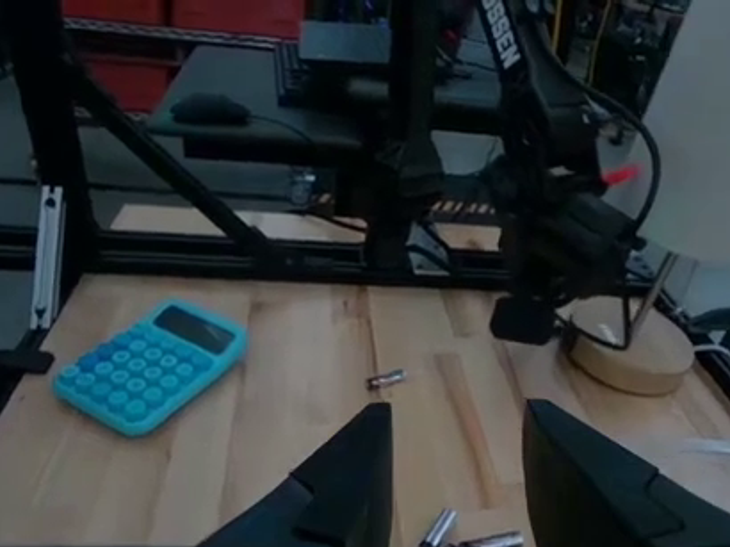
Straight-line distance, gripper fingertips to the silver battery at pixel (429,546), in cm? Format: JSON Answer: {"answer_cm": 35.3}
